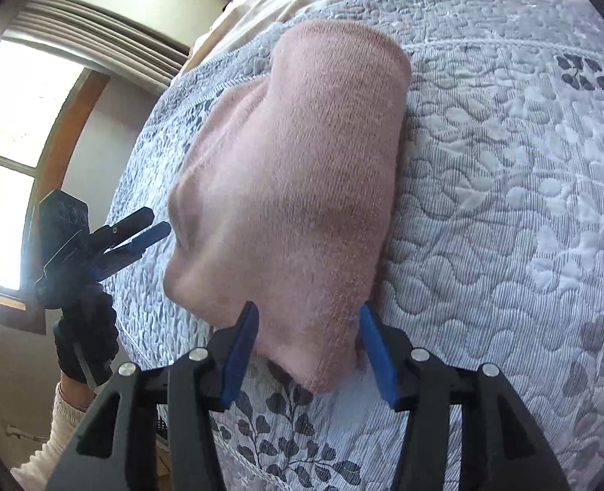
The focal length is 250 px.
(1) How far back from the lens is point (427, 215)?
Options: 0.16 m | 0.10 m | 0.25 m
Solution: 0.16 m
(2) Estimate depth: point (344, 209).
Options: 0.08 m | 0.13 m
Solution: 0.13 m
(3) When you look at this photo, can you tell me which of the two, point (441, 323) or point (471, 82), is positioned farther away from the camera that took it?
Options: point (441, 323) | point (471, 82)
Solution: point (471, 82)
